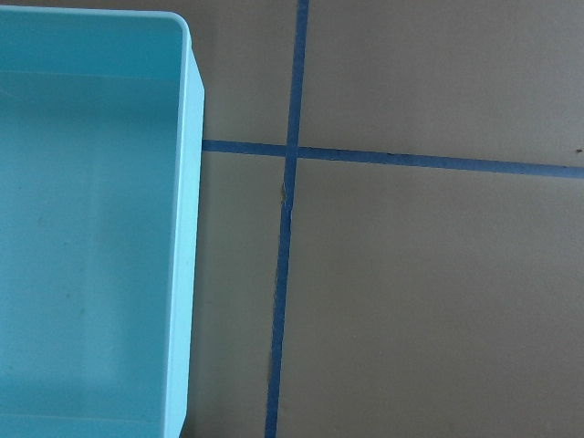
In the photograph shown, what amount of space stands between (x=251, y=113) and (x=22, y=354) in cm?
29.5

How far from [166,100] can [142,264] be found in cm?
14.8

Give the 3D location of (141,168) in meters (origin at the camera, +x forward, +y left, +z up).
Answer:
(0.377, 0.135, 0.044)

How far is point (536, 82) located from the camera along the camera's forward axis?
38.8 cm

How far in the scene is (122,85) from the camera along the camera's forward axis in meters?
0.38

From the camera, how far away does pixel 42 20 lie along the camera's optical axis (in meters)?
0.29

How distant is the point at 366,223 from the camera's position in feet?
1.25

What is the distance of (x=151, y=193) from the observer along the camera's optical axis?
377mm

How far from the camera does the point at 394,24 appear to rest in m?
0.39

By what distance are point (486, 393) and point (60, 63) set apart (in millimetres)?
473

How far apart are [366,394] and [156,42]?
0.34 m

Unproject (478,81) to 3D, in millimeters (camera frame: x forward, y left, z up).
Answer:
(387, -170, 125)

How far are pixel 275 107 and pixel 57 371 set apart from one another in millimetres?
304

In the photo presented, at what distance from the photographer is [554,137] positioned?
0.39 meters

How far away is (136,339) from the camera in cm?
37.4

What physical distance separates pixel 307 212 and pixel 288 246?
35mm

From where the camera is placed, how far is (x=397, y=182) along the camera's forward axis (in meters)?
0.38

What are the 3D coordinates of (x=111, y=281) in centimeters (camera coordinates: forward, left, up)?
(37.4, 16.1, -5.7)
